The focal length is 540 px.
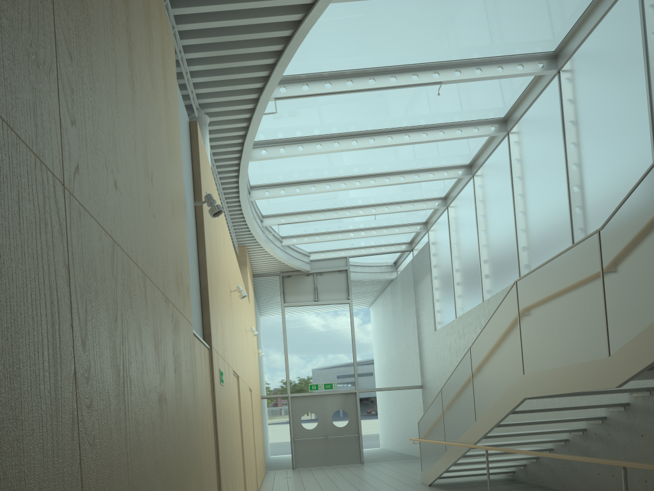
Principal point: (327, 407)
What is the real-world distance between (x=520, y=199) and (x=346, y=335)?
747 centimetres

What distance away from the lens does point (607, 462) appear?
411 centimetres

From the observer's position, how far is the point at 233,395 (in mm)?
6662

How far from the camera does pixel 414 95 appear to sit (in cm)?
806

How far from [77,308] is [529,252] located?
27.8ft

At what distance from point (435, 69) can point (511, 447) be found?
619cm

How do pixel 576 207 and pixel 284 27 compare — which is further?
pixel 576 207

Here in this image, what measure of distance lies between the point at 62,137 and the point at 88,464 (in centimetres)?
97

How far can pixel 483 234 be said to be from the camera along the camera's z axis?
10.6m

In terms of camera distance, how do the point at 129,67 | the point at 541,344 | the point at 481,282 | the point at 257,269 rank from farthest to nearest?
1. the point at 257,269
2. the point at 481,282
3. the point at 541,344
4. the point at 129,67

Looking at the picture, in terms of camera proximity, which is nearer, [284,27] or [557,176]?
[284,27]

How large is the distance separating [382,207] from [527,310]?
311 inches

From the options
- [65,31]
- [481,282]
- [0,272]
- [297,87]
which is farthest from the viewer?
[481,282]

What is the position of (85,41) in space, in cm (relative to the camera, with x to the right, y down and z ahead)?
(-83, -127, 187)

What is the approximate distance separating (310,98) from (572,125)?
3629mm

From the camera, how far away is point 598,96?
671 cm

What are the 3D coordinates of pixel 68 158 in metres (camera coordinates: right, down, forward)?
(-0.78, -0.75, 1.64)

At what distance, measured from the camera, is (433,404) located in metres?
9.23

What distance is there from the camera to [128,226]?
2269 millimetres

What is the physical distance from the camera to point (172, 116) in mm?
3565

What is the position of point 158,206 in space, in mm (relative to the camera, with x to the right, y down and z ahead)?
(-909, -1086, 2930)

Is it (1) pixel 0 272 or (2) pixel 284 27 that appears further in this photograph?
(2) pixel 284 27

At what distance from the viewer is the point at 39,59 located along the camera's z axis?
1.47 metres
